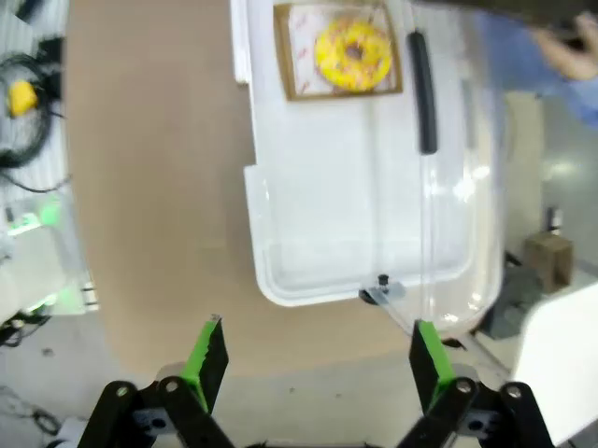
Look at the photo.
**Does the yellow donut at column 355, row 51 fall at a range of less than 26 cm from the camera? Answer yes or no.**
No.

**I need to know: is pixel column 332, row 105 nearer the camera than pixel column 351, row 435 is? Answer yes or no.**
Yes.

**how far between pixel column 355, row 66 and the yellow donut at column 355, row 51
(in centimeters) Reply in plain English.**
In the real scene, pixel column 355, row 66 and the yellow donut at column 355, row 51 are separated by 2.1 cm, point to point.

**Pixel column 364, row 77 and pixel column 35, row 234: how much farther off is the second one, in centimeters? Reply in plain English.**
The distance from the camera to pixel column 35, row 234 minus the distance to pixel column 364, row 77 comes out to 11.0 cm.

